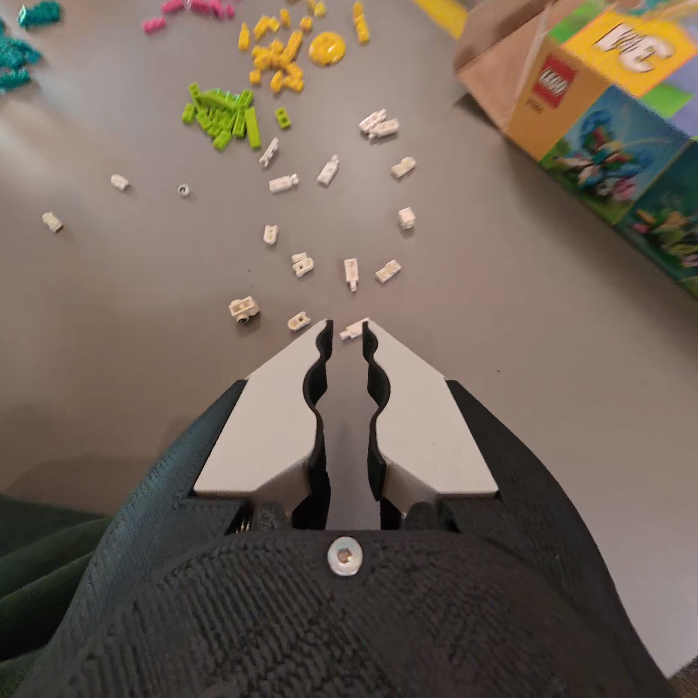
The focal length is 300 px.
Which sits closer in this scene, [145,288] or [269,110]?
[145,288]

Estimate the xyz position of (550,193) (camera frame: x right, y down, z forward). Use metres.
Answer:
(0.138, -0.106, 0.206)

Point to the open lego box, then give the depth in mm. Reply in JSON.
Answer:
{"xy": [592, 121], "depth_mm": 169}

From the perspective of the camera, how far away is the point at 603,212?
0.19 metres

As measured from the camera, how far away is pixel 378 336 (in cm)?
11.9

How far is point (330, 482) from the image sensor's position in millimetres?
178

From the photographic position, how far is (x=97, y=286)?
223mm

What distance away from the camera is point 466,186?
0.21 metres

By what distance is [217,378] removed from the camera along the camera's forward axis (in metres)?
0.20

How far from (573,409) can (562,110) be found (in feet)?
0.58

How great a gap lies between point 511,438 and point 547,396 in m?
0.13

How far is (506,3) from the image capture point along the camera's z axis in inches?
8.39

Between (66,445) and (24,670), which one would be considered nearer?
(24,670)

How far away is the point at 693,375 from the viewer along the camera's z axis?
172mm

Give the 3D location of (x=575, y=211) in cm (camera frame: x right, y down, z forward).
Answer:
(15.2, -9.2, 20.2)

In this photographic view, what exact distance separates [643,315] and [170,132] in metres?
0.37

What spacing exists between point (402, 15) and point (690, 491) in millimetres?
398

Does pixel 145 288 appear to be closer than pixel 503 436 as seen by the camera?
No
